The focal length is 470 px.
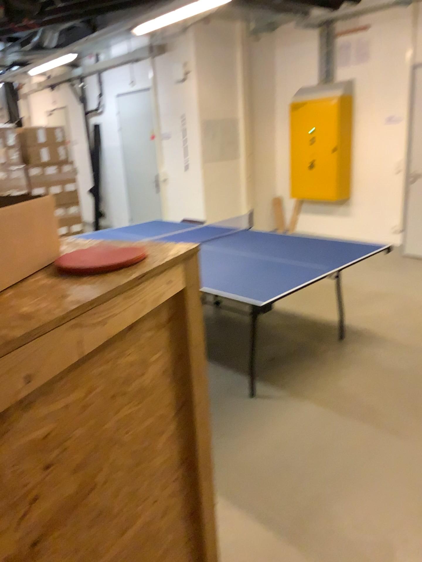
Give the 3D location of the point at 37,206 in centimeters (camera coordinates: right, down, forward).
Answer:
(-28, -11, 75)

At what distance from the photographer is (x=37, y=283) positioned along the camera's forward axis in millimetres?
752

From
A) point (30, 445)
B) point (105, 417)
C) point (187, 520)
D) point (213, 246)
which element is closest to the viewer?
point (30, 445)

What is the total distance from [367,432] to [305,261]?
44.6 inches

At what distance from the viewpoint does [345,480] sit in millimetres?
2197

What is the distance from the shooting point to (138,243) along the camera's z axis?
87 centimetres

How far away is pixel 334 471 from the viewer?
2258 millimetres

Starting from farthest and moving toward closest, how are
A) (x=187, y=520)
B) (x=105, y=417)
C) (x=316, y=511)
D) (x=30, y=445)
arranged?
(x=316, y=511) > (x=187, y=520) > (x=105, y=417) > (x=30, y=445)

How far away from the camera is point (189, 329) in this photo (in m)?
0.92

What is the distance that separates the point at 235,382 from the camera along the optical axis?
123 inches

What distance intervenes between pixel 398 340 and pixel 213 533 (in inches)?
109

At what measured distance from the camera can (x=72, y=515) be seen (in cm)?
68

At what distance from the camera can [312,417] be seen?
8.85 feet

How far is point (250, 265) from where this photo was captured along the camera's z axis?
3.05m

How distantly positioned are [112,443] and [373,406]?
235cm

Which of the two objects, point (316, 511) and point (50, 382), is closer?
point (50, 382)

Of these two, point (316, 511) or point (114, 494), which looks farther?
point (316, 511)

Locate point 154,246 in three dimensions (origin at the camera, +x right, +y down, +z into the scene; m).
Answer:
(-0.10, -0.05, 0.85)

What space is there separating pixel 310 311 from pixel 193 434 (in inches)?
131

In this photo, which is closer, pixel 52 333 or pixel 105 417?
pixel 52 333

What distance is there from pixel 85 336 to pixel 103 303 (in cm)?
6

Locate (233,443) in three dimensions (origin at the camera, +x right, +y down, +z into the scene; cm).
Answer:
(12, 90, 250)

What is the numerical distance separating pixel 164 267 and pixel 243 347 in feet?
9.57
